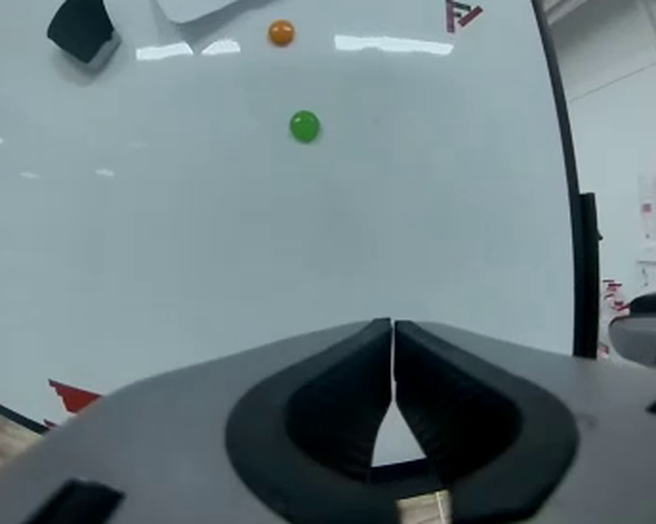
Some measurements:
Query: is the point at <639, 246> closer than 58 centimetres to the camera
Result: Nope.
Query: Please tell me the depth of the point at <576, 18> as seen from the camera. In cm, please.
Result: 143.3
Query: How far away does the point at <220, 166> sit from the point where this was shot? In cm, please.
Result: 29.0
